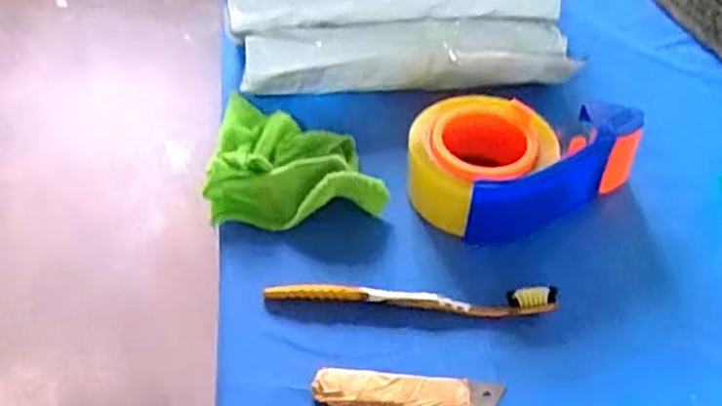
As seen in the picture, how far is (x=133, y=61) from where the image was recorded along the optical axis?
5.914ft

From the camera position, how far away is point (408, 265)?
1.621ft

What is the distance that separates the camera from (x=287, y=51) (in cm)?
58.1

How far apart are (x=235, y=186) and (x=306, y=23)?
0.161 meters

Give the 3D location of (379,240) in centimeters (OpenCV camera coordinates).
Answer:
(1.3, 2.6, 50.9)

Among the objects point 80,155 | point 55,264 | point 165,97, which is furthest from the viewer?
point 165,97

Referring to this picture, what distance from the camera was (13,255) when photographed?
4.450 feet

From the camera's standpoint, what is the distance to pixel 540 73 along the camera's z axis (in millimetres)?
599

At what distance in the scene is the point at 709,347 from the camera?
18.00 inches

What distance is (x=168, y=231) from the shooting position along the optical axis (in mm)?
1362

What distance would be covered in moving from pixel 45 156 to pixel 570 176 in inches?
49.40

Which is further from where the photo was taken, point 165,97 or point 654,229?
point 165,97

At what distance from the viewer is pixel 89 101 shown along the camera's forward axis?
1543mm

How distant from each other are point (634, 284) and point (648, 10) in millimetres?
352

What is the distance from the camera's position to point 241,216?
20.44 inches

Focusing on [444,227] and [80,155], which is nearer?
[444,227]

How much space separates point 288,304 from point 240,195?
0.099 m

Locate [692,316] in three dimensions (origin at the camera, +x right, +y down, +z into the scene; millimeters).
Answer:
(215, 74, 474)

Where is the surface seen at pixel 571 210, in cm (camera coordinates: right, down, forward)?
(15.1, 0.5, 52.5)

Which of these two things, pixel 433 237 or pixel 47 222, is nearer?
pixel 433 237

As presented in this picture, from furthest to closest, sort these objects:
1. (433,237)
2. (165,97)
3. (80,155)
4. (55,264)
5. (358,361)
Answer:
(165,97)
(80,155)
(55,264)
(433,237)
(358,361)

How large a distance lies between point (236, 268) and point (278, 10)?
0.225 m

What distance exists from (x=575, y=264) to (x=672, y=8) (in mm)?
364
